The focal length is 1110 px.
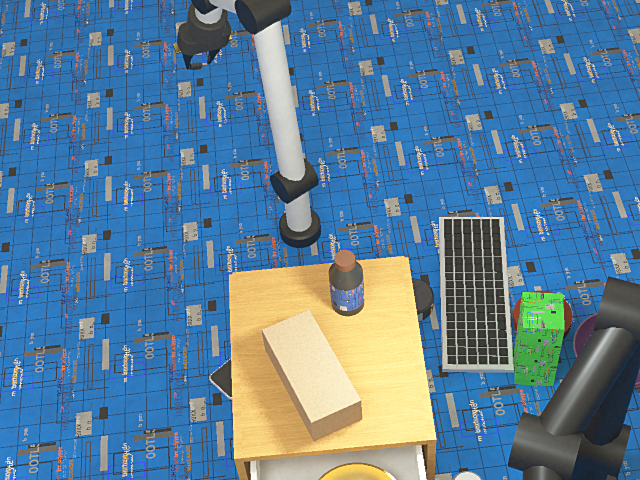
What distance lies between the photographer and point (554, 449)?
62.40 inches

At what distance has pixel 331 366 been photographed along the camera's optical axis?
1565mm

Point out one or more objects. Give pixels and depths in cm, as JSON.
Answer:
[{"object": "box", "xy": [538, 338], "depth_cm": 189.4}, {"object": "bottle", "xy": [346, 284], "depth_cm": 161.9}]

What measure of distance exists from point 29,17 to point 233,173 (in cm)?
75.6

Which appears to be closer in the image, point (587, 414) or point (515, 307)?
point (587, 414)

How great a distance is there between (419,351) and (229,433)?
0.51 metres

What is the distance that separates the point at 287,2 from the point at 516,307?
28.41 inches

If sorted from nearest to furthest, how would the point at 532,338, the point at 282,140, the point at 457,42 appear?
the point at 532,338
the point at 282,140
the point at 457,42

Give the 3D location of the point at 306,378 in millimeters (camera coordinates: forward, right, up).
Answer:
(1555, -19, -194)

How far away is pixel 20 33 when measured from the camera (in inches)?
106.30

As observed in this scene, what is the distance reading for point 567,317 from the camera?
2.07m

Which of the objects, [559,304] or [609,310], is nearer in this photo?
[609,310]

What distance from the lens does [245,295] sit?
1717 millimetres

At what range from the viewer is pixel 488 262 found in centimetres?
217.2

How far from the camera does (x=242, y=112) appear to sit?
2.49m

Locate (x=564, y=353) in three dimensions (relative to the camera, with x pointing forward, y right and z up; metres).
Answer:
(2.055, 0.452, -0.210)

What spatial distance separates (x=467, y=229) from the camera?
7.300 ft

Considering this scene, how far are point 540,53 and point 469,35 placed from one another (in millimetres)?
172
